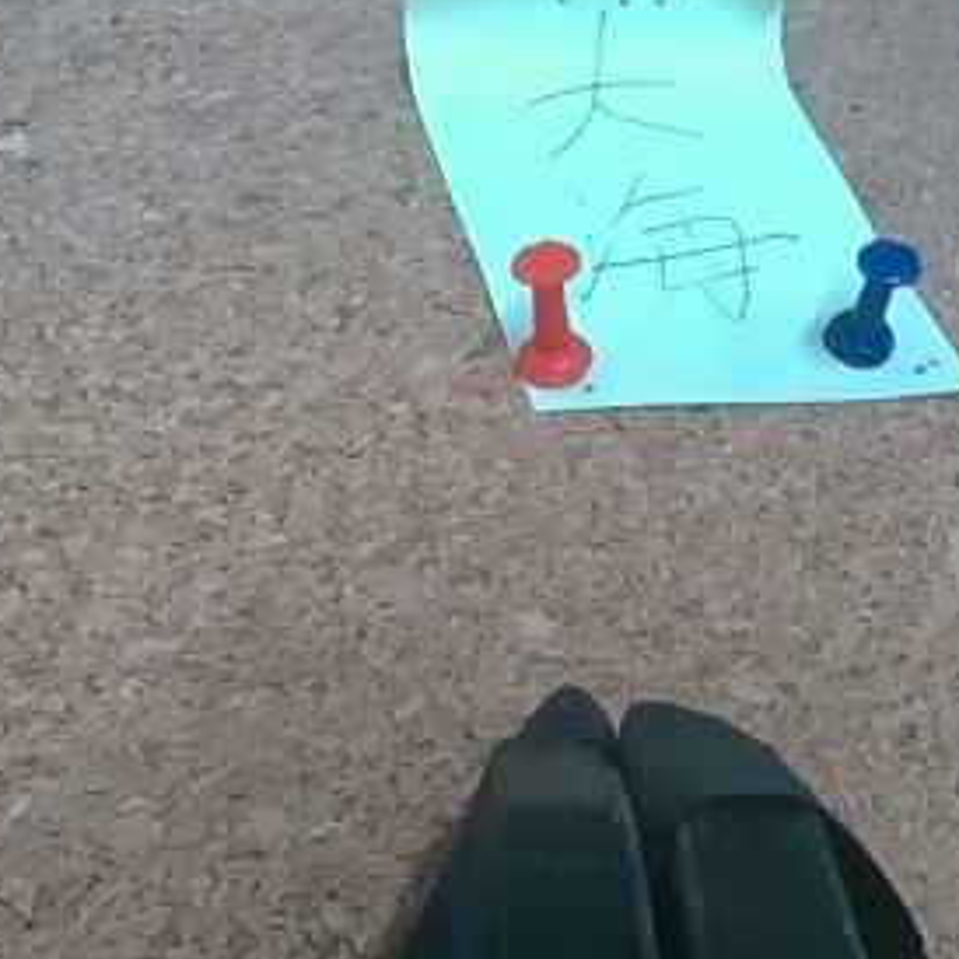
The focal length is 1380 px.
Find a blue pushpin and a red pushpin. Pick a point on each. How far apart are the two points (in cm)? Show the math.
Blue pushpin: pixel (862, 337), depth ≈ 14.7 cm
Red pushpin: pixel (551, 362), depth ≈ 13.7 cm
Offset in the image plane ≈ 3.4 cm
Depth offset = 14.7 − 13.7 = 1.0 cm
Distance = √(offset in the image plane² + depth offset²) = √(3.4² + 1.0²) = 3.5 cm
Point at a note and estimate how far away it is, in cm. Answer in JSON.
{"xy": [614, 117], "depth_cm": 17.4}
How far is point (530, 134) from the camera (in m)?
0.168
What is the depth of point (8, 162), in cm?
14.7
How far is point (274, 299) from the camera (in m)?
0.140
